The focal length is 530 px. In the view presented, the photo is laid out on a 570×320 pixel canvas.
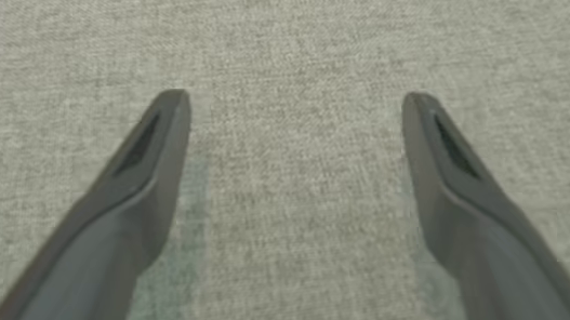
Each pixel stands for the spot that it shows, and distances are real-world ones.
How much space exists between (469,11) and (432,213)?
7.5cm

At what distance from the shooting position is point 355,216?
0.11 metres

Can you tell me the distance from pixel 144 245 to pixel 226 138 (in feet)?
0.13

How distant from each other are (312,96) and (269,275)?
0.139 ft

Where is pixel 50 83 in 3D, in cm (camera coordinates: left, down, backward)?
(5.7, -1.8, -12.6)

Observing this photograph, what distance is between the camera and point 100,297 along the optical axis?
0.240 feet

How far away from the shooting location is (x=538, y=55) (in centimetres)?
13.1

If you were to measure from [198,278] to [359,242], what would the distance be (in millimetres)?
32

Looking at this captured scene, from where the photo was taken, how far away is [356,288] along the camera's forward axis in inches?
4.04

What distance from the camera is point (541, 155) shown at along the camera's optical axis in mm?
116

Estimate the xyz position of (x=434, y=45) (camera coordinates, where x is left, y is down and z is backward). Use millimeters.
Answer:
(-38, -29, -132)

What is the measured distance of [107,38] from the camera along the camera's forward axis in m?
0.13

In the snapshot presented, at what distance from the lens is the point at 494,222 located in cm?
7.6

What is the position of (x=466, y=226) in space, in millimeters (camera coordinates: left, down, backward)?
(-26, 9, -78)

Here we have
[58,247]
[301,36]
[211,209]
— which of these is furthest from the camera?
[301,36]

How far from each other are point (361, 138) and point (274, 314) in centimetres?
4.2

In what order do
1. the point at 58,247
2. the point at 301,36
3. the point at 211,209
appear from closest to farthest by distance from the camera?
the point at 58,247 < the point at 211,209 < the point at 301,36

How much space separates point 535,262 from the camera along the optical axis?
70mm

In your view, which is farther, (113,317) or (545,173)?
(545,173)

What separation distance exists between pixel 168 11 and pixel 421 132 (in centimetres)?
8.0

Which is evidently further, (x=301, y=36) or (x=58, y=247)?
(x=301, y=36)

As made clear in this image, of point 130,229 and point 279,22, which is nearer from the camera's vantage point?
point 130,229

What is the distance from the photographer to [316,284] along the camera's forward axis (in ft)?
0.34
